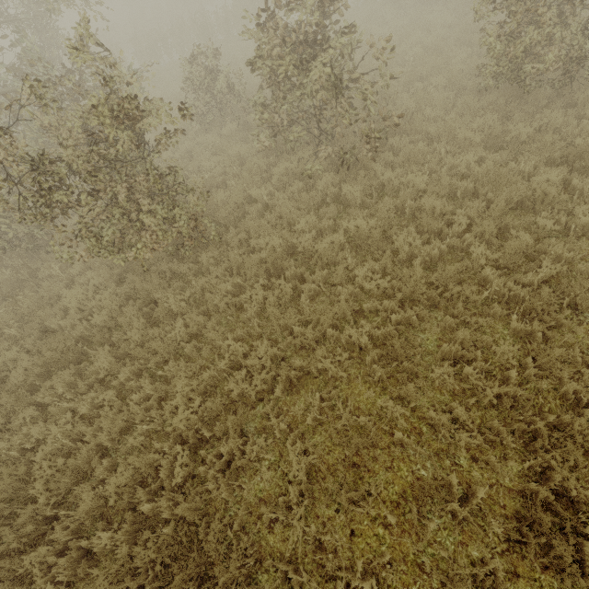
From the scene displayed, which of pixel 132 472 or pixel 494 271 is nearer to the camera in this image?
pixel 132 472

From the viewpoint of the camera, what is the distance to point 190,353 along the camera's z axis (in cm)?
571

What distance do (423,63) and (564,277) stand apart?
8973 millimetres

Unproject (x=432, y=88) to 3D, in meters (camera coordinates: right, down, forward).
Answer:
(4.09, -6.12, 8.76)

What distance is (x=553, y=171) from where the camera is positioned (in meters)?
5.84

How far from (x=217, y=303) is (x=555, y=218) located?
664cm

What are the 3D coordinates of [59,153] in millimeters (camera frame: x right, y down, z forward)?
(-4142, -2488, 5188)

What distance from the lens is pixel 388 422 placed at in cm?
432

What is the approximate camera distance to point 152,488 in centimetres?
432

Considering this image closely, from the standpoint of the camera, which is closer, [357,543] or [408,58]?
[357,543]

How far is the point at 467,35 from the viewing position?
1012 centimetres

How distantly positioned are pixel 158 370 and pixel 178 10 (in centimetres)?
3473

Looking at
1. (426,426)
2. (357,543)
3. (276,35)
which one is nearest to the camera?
(357,543)

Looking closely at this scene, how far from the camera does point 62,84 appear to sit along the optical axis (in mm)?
6086

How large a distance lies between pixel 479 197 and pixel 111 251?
7.49 meters

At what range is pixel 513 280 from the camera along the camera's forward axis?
191 inches

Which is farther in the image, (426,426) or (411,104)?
(411,104)

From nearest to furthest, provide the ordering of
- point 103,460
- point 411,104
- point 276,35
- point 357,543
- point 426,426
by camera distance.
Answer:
point 357,543 < point 426,426 < point 103,460 < point 276,35 < point 411,104

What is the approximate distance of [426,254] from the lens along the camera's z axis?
5.59 meters

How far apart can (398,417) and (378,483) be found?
2.96 ft

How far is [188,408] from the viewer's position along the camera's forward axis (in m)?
4.79

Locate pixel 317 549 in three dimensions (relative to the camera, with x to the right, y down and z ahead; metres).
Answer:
(0.28, 3.19, 3.67)

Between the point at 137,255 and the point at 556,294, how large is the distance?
7213 mm
